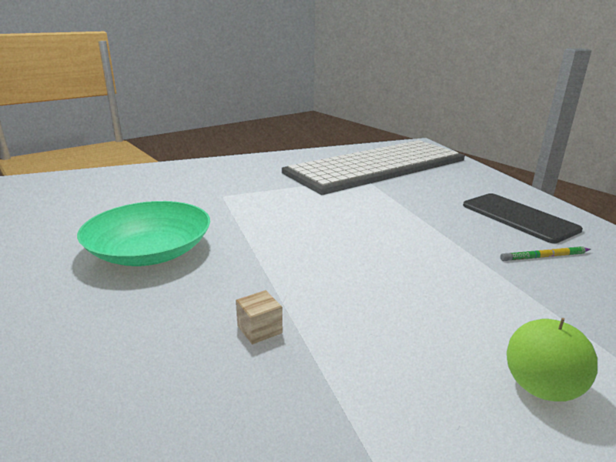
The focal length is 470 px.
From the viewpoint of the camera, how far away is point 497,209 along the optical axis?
2.340 feet

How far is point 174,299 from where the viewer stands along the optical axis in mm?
504

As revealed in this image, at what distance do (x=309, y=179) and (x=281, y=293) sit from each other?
0.34m

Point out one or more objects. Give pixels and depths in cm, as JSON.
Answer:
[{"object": "keyboard", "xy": [369, 166], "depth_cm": 86.3}, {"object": "cube", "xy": [259, 316], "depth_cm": 43.0}, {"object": "phone", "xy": [523, 218], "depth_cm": 68.6}, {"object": "bowl", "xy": [144, 232], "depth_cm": 63.6}]

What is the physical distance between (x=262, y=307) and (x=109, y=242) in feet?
0.90

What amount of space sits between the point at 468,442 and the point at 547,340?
0.10 metres

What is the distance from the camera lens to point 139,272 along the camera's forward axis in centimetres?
55.4

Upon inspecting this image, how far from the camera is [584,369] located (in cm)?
35.0

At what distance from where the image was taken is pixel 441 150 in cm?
96.5

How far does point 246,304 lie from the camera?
44.1cm

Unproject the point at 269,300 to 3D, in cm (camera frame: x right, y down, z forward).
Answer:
(-3.7, 6.7, 44.7)

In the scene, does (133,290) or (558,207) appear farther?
(558,207)

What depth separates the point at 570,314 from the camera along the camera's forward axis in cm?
48.9

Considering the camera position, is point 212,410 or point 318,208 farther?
point 318,208

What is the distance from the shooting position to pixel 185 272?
554 mm

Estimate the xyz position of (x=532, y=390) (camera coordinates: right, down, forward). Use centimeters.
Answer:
(17.7, 12.5, 36.7)

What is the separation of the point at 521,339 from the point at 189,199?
1.788ft

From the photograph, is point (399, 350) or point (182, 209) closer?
point (399, 350)
